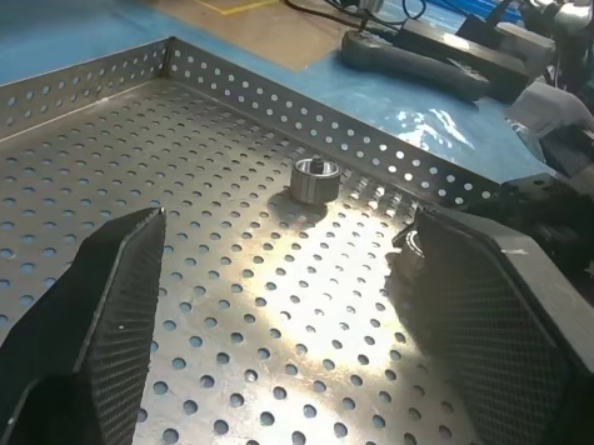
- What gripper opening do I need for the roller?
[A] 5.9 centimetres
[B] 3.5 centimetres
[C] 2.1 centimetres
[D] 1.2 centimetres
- [B] 3.5 centimetres
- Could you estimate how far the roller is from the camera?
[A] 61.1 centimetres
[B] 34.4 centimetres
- [B] 34.4 centimetres
